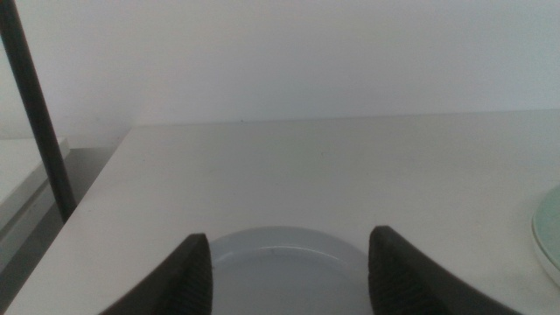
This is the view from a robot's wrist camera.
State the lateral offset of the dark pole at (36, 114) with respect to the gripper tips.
24.6cm left
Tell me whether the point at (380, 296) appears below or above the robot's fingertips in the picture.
Below
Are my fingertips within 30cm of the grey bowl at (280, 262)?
Yes
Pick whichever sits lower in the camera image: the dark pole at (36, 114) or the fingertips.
The fingertips
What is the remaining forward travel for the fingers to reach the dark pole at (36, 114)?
Around 28.5cm
